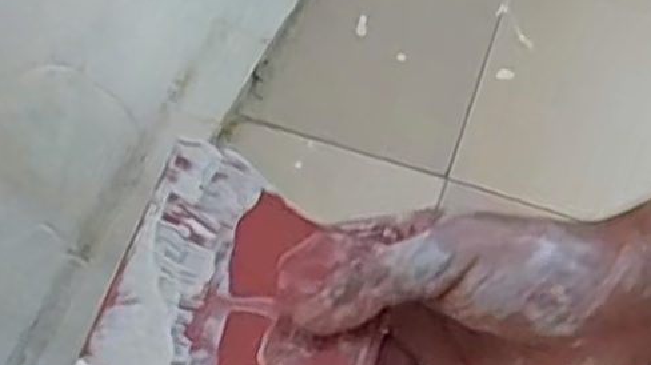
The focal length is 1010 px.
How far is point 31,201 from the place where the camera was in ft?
3.471

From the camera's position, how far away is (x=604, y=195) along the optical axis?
165.6cm

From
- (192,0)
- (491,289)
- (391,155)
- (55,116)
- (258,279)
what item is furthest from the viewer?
(391,155)

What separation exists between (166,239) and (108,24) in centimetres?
68.2

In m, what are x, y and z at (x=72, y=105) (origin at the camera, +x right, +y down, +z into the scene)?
(-0.268, -0.081, 1.074)

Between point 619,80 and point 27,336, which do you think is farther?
point 619,80

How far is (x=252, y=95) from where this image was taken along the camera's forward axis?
5.228ft

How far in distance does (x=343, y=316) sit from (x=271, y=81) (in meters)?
1.268

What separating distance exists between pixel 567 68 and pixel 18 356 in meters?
0.963

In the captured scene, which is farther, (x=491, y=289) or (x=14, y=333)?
(x=14, y=333)

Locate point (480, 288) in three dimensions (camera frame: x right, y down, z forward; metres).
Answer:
(0.053, 0.036, 0.347)

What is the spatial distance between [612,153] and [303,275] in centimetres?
134.3

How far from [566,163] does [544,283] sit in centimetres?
133.8

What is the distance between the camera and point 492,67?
5.363 ft

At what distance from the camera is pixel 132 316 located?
1.267ft

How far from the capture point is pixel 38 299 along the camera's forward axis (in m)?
1.216

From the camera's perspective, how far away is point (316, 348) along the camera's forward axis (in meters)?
0.370

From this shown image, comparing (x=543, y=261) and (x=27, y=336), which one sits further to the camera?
(x=27, y=336)

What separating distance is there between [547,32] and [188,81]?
2.158 ft

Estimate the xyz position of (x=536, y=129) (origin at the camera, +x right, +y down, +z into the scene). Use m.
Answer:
(0.338, -0.084, 1.626)

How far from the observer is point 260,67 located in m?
1.623

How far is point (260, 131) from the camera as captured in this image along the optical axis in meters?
1.566

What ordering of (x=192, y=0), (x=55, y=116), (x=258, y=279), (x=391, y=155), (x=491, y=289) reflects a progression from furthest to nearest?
(x=391, y=155)
(x=192, y=0)
(x=55, y=116)
(x=258, y=279)
(x=491, y=289)
